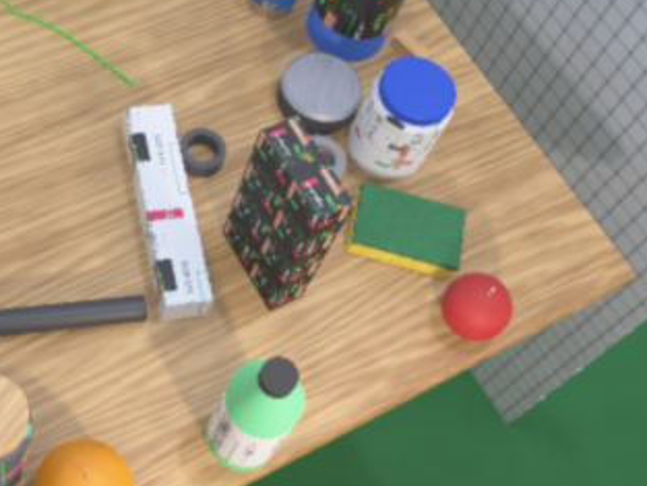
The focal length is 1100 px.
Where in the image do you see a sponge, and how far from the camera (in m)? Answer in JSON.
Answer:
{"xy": [406, 230], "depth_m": 1.090}

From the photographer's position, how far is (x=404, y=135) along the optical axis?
1.07 meters

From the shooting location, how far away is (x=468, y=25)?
1.57 metres

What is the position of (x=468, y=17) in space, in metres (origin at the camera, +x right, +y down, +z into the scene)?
(0.196, -0.312, 1.567)

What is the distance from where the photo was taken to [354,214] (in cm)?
109.8

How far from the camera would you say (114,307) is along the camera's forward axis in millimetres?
975

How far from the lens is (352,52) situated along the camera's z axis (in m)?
1.19

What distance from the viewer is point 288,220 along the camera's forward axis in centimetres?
92.9

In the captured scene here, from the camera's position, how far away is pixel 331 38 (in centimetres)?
117.3

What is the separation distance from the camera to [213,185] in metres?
1.09
